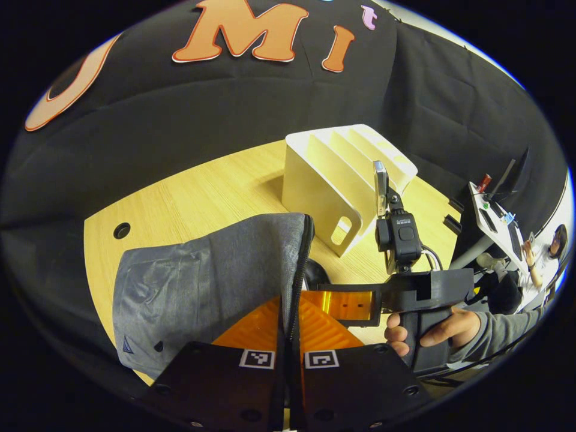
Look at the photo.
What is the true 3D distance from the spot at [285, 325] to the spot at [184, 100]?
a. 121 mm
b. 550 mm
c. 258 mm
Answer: b.
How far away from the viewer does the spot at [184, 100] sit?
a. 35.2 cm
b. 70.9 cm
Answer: a.
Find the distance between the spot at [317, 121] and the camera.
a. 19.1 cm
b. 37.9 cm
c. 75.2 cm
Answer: c.
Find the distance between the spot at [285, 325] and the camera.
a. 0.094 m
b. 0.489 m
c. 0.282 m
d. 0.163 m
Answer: a.
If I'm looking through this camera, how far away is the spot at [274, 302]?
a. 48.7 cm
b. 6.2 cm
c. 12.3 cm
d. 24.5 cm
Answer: c.
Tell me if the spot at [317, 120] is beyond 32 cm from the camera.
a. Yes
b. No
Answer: a.
